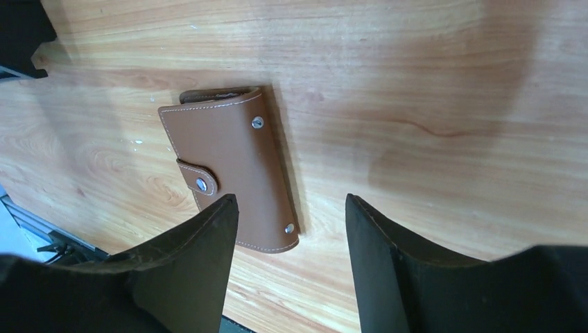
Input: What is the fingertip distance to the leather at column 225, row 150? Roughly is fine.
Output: 0.05 meters.
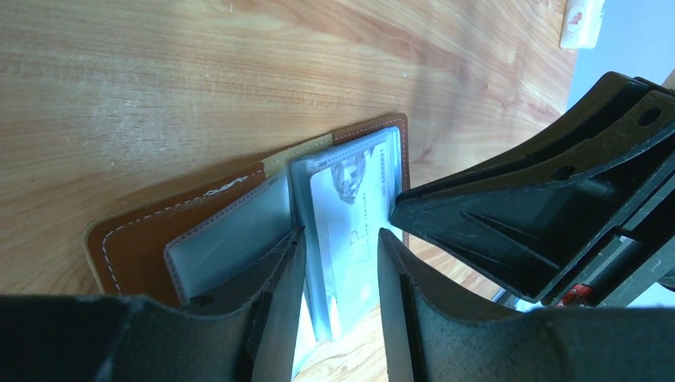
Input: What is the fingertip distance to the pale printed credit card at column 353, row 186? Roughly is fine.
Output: 0.02 meters.
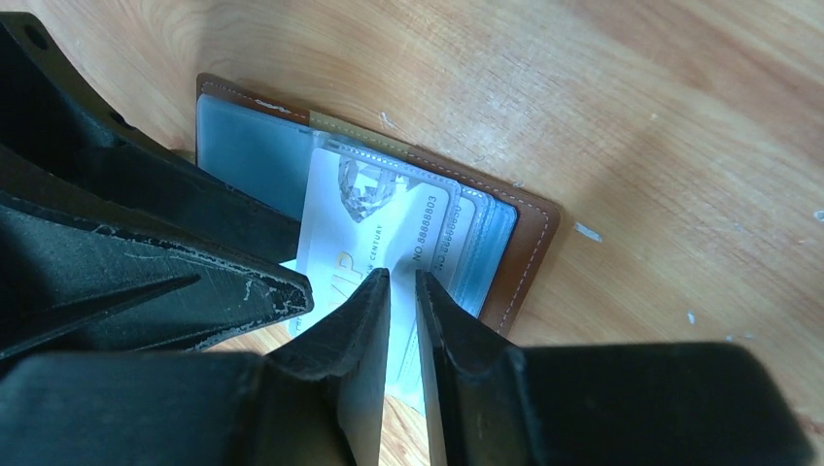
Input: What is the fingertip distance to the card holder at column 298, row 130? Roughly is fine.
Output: 0.07 meters.
